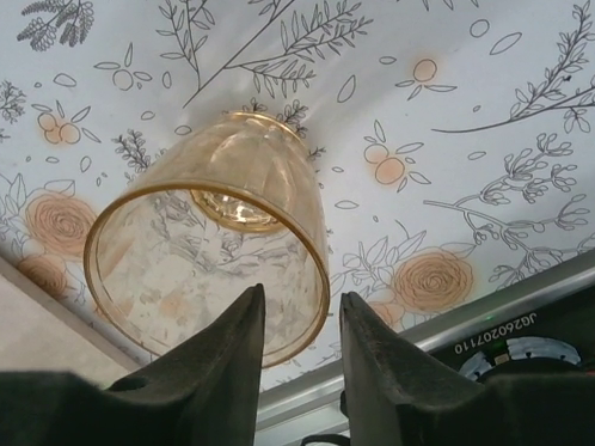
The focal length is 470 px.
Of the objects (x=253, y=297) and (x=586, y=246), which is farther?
(x=586, y=246)

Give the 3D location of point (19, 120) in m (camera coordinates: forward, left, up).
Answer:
(0.201, 0.117, 0.043)

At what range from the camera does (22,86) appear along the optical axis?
0.630 ft

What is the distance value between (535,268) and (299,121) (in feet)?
0.430

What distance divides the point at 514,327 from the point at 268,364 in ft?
0.487

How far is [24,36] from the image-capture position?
18.1cm

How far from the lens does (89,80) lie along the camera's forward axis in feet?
0.617

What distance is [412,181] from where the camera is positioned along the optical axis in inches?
7.84

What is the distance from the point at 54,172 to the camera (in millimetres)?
213

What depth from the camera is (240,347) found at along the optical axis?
0.096 metres

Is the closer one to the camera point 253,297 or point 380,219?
point 253,297

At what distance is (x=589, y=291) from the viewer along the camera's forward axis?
0.222 m

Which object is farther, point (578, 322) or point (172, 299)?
point (578, 322)

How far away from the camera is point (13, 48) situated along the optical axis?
0.184 meters

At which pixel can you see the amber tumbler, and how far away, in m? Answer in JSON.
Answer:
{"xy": [203, 230], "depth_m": 0.220}

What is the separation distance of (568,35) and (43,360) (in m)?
0.315

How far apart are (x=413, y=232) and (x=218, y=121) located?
99mm

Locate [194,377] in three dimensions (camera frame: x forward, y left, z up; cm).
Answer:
(7.8, 1.7, -2.6)
